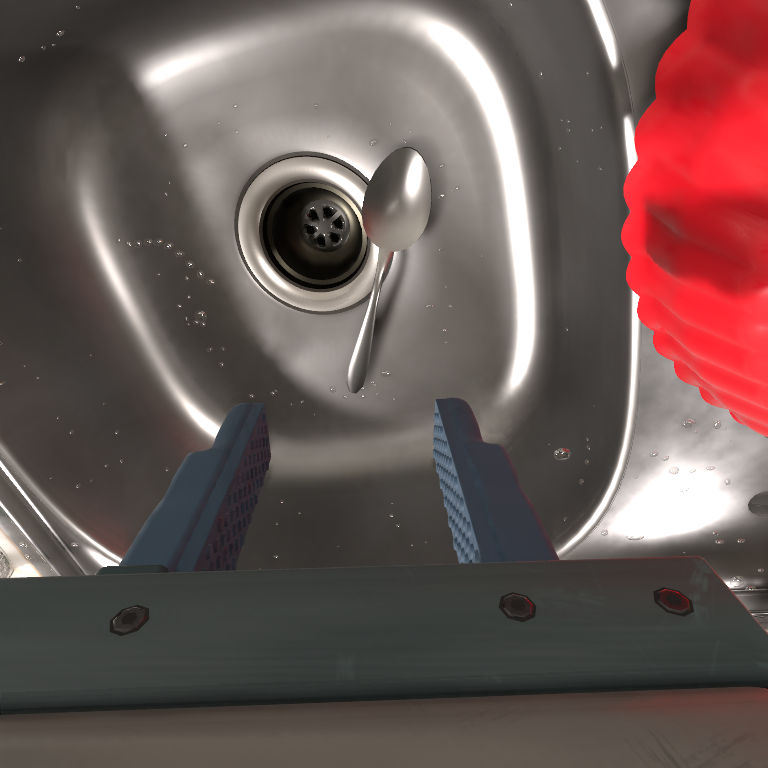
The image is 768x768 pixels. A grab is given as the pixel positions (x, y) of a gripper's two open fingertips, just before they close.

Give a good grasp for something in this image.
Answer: [[355, 281], [399, 288]]

